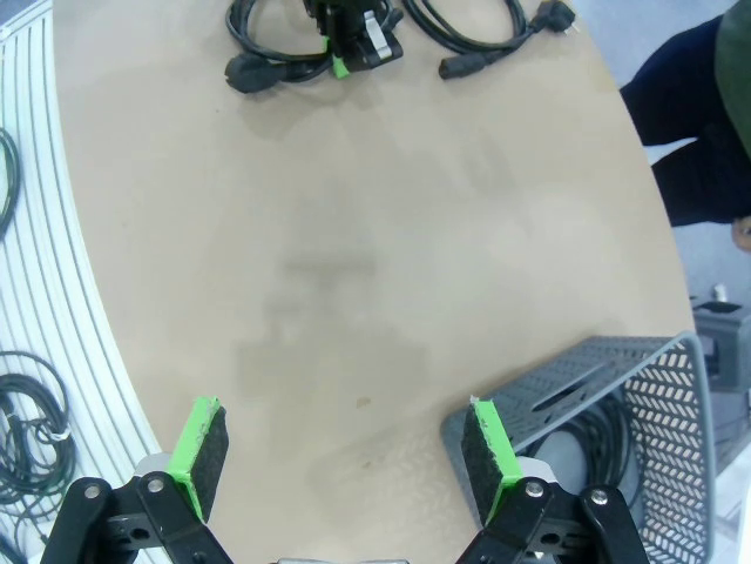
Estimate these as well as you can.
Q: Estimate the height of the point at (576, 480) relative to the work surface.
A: Approximately 0.000 m.
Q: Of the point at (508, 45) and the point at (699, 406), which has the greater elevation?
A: The point at (699, 406).
